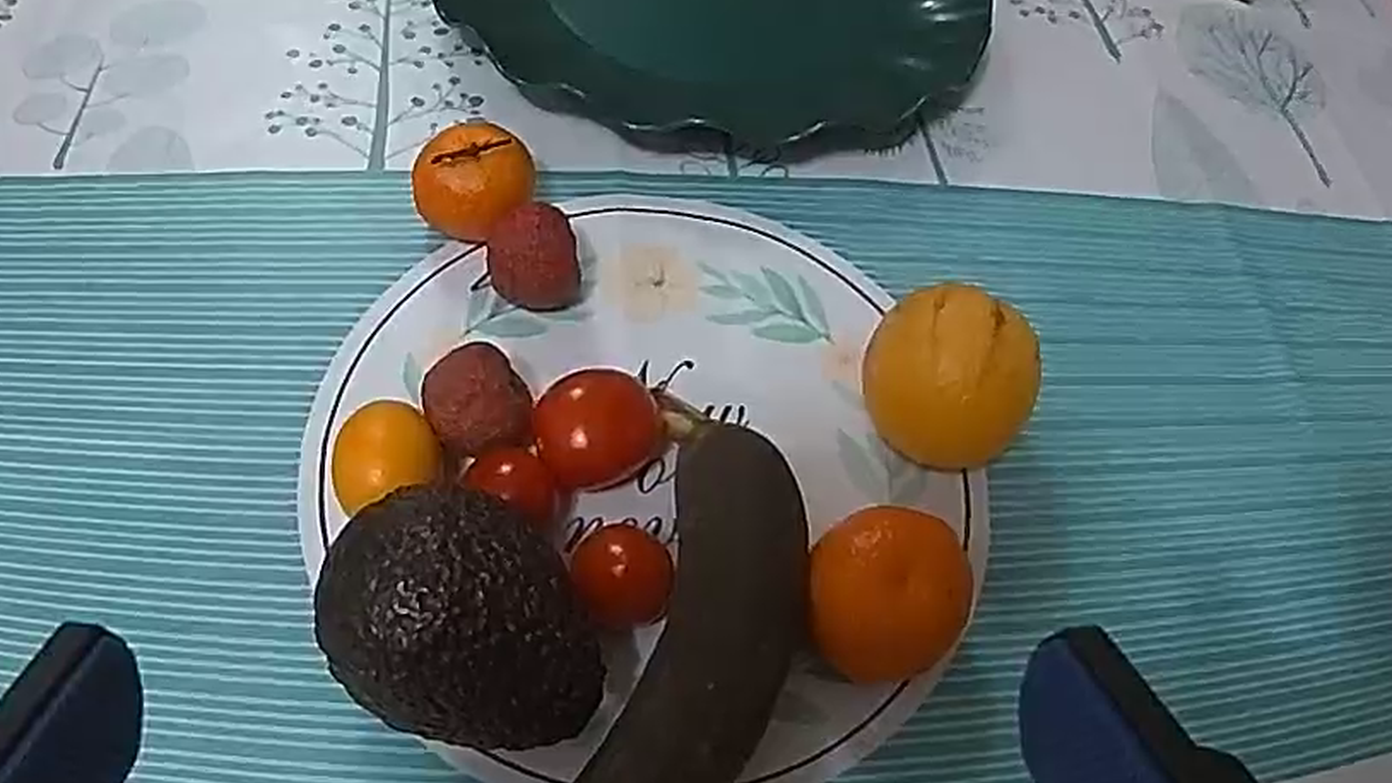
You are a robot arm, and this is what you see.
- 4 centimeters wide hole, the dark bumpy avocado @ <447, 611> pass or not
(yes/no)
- no
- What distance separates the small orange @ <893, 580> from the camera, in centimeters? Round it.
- The small orange @ <893, 580> sits about 25 centimeters away.
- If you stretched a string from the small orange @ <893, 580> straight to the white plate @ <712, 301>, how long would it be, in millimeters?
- 121 millimeters
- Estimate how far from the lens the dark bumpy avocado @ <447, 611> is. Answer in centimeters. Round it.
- Close to 22 centimeters.
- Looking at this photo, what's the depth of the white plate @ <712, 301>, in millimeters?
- Roughly 339 millimeters.
